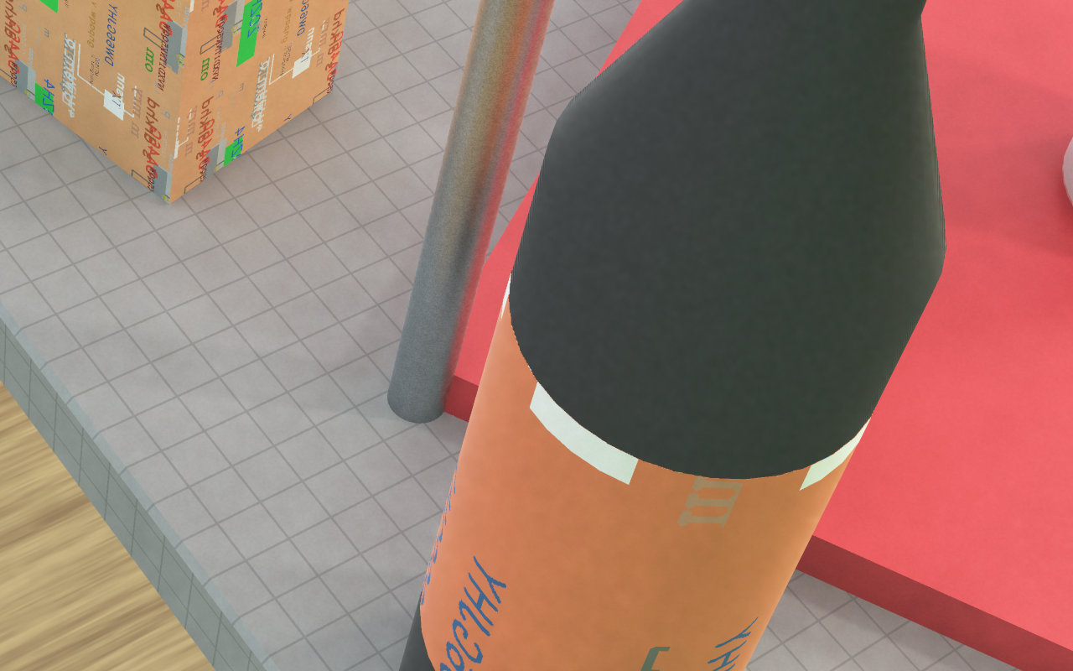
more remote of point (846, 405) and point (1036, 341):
point (1036, 341)
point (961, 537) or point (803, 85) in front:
point (803, 85)
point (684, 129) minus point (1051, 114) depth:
-0.330 m
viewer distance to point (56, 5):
0.620 m
